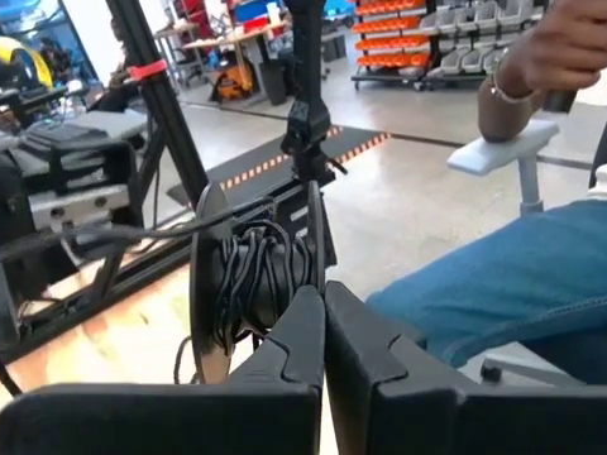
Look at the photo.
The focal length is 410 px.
Comparing the black reel at (259,273) and the seated person at (535,278), the more distant object is the seated person.
The depth of the surface at (444,106) is 3354mm.
The surface at (158,338) sits 586mm from the camera.
From the viewpoint of this photo, the surface at (459,37) is 3373mm away.
Measured from the camera, the surface at (388,292) is 652mm away.
The direct distance between the surface at (388,292) and the black reel at (259,273) works out to 555mm.
